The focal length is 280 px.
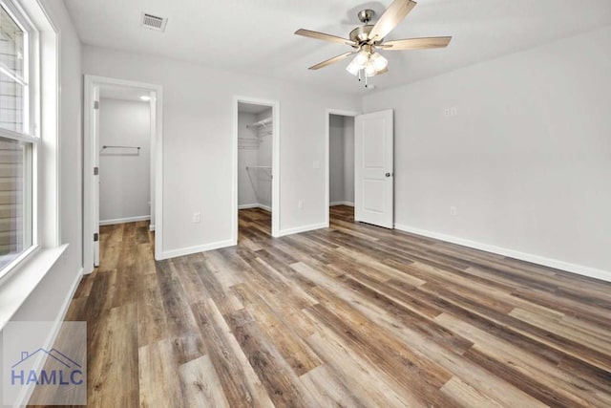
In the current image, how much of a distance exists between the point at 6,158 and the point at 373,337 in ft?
7.94

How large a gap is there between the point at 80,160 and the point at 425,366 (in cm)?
349

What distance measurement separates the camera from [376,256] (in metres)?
3.42

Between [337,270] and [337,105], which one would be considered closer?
[337,270]

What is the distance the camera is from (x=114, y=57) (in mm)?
3020

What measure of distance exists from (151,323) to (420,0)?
3.19 metres

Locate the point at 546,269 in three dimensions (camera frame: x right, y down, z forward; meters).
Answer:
(2.62, 0.72, 3.01)

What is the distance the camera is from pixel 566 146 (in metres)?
2.93

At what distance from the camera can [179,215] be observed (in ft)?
11.5

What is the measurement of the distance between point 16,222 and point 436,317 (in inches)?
112

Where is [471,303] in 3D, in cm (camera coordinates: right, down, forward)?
(137, 82, 229)

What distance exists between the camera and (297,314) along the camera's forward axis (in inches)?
83.7

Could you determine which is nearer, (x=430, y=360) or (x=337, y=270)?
(x=430, y=360)

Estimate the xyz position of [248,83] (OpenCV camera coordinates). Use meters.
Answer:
(-0.81, -1.71, 3.93)

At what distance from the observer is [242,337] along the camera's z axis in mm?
1837

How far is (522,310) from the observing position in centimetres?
219

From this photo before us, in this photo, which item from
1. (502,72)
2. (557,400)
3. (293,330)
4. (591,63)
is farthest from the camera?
(502,72)

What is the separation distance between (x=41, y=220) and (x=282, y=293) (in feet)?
6.01

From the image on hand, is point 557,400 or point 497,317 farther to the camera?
point 497,317

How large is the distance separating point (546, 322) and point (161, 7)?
3.86 meters

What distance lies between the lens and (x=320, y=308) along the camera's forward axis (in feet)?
7.27

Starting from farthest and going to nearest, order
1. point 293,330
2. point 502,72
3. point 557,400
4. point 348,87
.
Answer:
1. point 348,87
2. point 502,72
3. point 293,330
4. point 557,400

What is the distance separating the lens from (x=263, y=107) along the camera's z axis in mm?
6242
